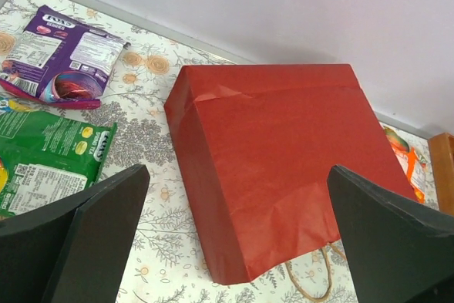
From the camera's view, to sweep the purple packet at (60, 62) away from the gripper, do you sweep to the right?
no

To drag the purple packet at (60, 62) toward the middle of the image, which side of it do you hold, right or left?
right

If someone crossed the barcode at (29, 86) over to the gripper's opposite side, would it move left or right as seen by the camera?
right

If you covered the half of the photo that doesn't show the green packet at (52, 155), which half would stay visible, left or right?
left

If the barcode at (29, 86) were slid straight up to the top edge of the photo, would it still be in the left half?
yes

